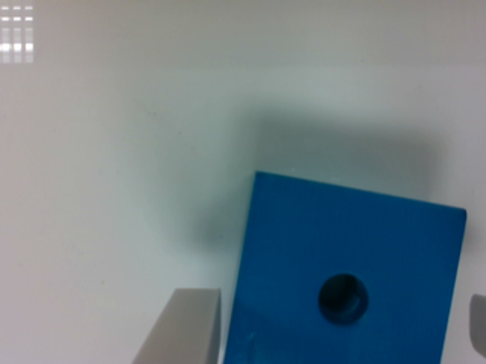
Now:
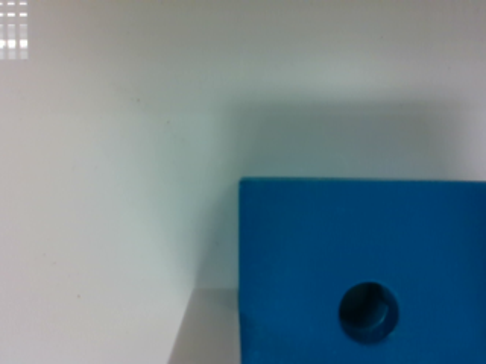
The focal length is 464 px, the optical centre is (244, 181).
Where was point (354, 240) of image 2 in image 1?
[337, 230]
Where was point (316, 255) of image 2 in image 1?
[302, 244]
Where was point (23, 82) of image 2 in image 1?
[29, 83]
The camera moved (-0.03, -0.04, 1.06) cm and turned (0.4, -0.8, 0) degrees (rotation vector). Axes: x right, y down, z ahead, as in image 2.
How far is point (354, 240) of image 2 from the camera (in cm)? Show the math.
Match in image 1: (337, 230)
Lens distortion: small
Without the rotation = (337, 230) rotated by (-0.4, 0.8, 0) degrees = (344, 233)
Disparity in x = 344 - 354 = -10 px
Pixels from centre = 344 - 244 = 100 px
Depth = (focal length · move right - pixels from centre · move ahead) / disparity = (464 · (-0.03) - 100 · 1.06) / (-10) = (-13.92 - 106) / (-10) = -119.92 / (-10) = 12.0 cm
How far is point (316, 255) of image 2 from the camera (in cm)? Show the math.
Match in image 1: (302, 244)
Lens distortion: small
Without the rotation = (302, 244) rotated by (-0.4, 0.8, 0) degrees = (309, 247)
Disparity in y = 247 - 255 = -8 px, too small to triangulate
Estimated depth ≈ 11.9 cm
